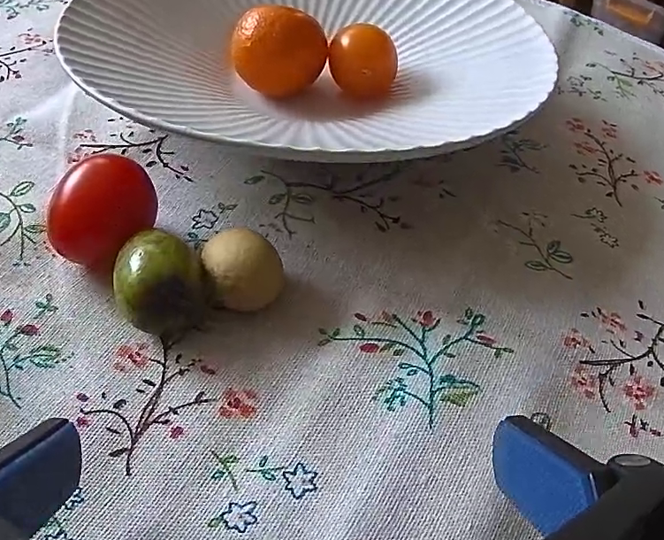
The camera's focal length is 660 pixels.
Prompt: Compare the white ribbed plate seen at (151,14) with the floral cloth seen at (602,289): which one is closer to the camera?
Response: the floral cloth

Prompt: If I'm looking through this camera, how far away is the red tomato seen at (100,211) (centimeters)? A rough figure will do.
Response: 19 centimeters

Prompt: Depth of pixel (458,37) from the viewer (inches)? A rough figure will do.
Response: 11 inches

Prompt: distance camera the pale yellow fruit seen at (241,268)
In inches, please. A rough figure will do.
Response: 7 inches

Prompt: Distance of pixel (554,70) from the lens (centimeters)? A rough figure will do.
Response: 24 centimeters

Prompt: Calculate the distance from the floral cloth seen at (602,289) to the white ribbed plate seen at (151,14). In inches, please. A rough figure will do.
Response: 9 inches

